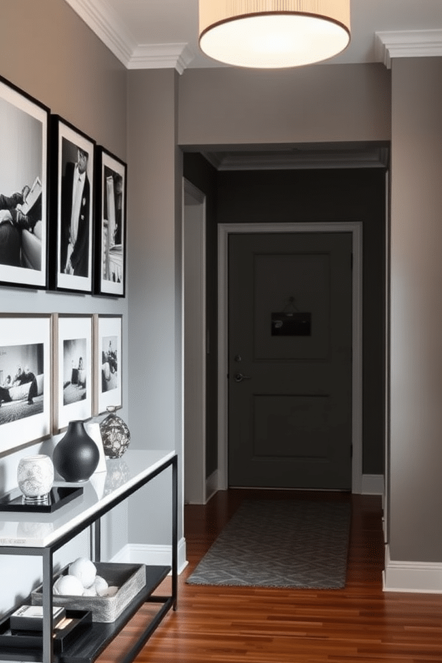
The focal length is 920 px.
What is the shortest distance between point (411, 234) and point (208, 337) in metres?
2.61

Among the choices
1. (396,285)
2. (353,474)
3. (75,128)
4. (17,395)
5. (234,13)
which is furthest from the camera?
(353,474)

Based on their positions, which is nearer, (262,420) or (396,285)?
(396,285)

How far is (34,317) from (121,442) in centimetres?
75

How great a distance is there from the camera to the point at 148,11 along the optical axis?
410 centimetres

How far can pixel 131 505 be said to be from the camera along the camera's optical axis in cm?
469

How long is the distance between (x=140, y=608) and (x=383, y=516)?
2433mm

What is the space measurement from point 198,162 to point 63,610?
397 centimetres

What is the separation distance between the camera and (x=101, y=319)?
4.16 meters

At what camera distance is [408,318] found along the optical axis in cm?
444

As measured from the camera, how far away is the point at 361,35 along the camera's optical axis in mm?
4363

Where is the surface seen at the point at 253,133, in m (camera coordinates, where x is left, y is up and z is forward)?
(-0.17, 1.02, 4.79)

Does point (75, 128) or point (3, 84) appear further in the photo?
point (75, 128)

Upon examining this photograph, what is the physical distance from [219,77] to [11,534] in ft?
9.99

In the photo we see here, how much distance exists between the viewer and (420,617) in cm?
403

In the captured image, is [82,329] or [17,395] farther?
[82,329]

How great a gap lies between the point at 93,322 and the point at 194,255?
2.75m

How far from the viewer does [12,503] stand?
9.18ft

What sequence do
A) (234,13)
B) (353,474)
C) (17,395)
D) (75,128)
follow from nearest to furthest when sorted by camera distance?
(234,13) < (17,395) < (75,128) < (353,474)

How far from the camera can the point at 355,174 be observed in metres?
7.00

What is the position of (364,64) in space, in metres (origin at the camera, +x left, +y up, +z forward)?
(-0.73, 1.36, 4.72)

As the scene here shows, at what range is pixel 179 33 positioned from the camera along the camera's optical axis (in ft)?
14.5

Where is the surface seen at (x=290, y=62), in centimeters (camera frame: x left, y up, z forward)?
(-22, 84, 290)
